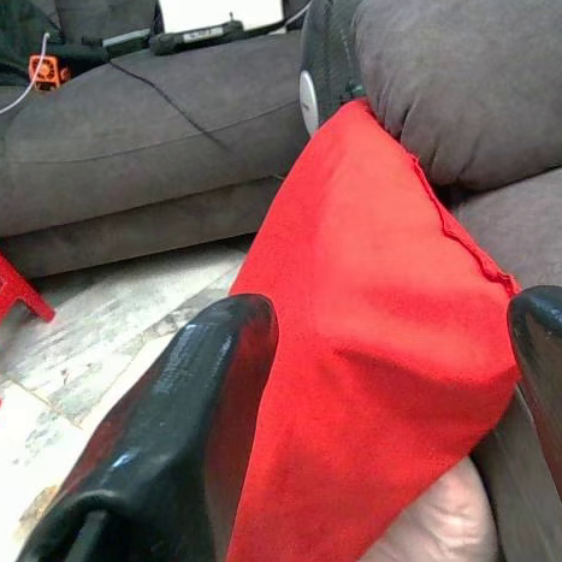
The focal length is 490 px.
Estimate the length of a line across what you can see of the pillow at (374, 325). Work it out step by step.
Actual size: about 32.7 cm
Edge pixels: (373, 540), (375, 117)
Apparent size = sqrt((375 - 373)^2 + (540 - 117)^2) = 423 px
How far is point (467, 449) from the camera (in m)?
0.276
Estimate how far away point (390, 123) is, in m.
0.393
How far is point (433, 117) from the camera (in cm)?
36.1
